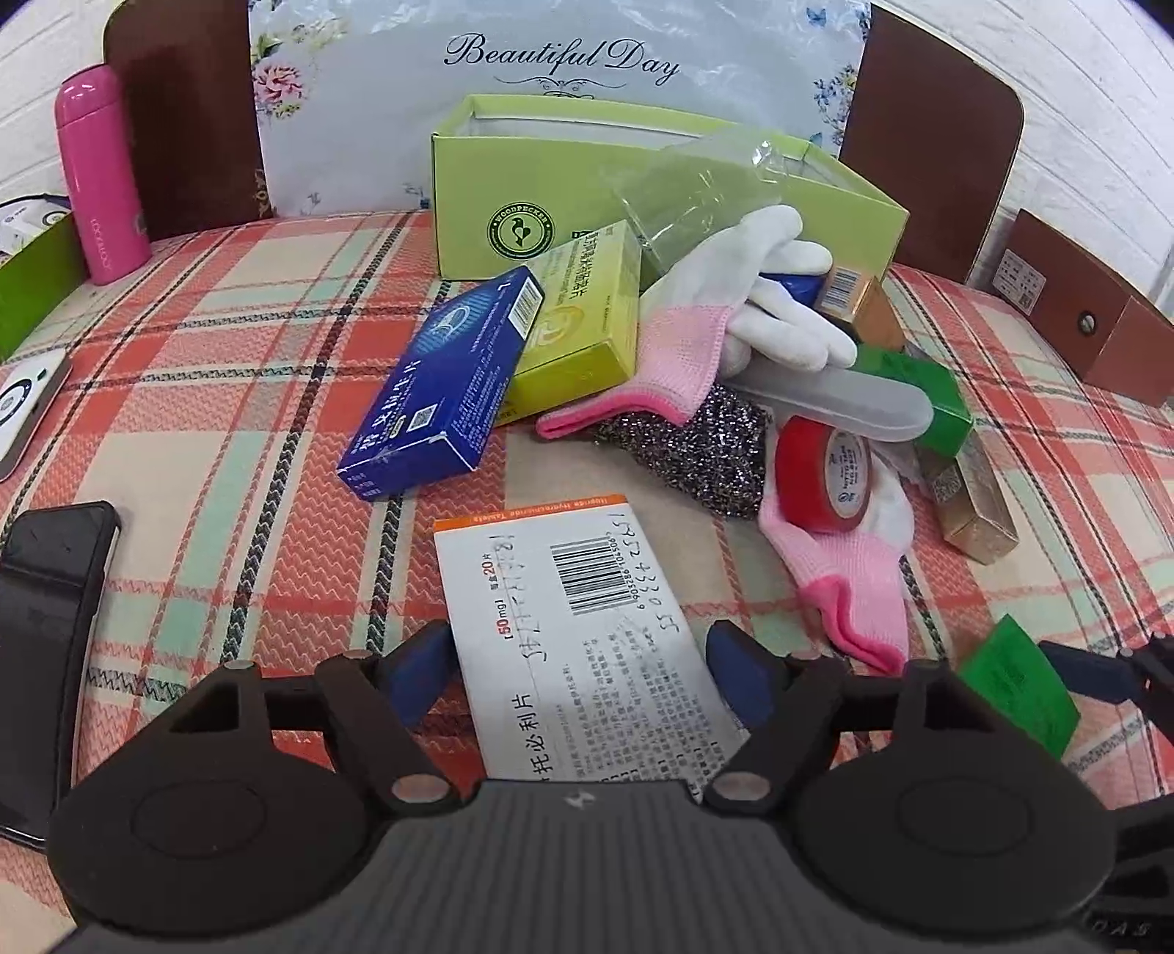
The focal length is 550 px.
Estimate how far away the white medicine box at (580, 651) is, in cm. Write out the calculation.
Real size ≈ 6.0 cm
Opposite edges: (462, 677), (689, 628)
Apparent size = √((689 − 462)² + (677 − 628)²) = 232 px
Distance from the camera = focal length × real size / apparent size = 550 × 6.0 / 232 = 14.2 cm
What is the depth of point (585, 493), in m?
0.205
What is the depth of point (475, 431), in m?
0.172
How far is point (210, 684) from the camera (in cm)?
7.7
